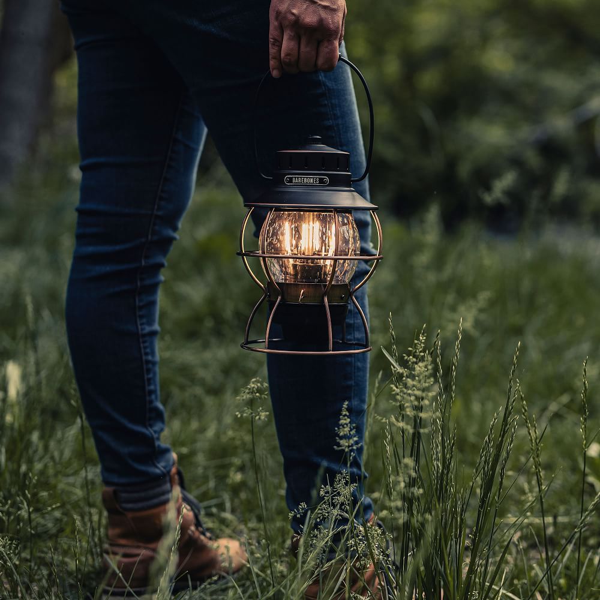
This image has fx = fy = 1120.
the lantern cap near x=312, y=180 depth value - 121 centimeters.
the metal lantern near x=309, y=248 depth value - 123 centimeters.
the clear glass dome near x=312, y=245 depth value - 123 centimeters.
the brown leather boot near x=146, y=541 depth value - 147 centimeters.
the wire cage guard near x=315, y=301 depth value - 124 centimeters.
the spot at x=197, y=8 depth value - 126 centimeters.
